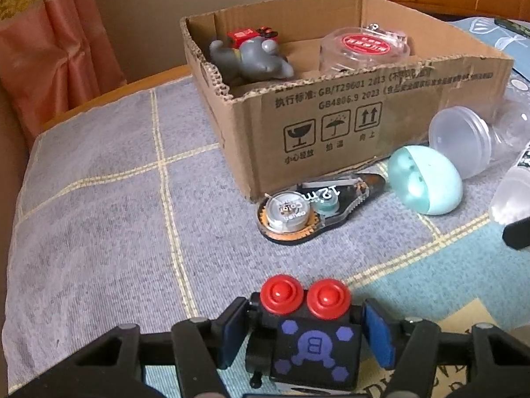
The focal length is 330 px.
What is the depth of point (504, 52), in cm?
62.5
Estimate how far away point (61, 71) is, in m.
0.419
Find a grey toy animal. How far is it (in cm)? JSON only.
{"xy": [257, 61], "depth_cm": 25.6}
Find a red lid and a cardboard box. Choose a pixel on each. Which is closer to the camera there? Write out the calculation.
Red lid: pixel (328, 296), depth ≈ 13.4 cm
Cardboard box: pixel (281, 134), depth ≈ 17.9 cm
Depths: 13.4 < 17.9
Closer to the camera: red lid
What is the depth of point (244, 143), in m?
0.172
